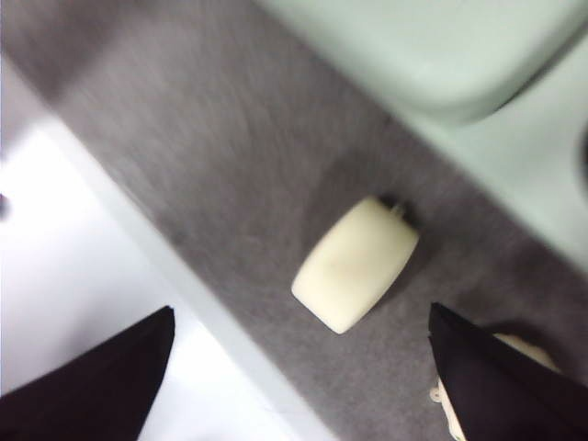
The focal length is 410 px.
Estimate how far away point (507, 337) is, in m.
0.185
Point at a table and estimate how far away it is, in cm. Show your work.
Pixel: (230, 164)
Edges: (213, 291), (373, 101)
Size in pixels = sqrt((373 - 213)**2 + (291 - 101)**2) = 248 px
Physical size ~ 14.0 cm
Depth = focal length * physical size / size in pixels = 410 * 14.0 / 248 = 23.1 cm
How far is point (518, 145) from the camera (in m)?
0.144
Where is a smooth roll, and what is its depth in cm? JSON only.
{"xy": [356, 265], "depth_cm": 17.6}
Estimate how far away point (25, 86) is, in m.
0.297
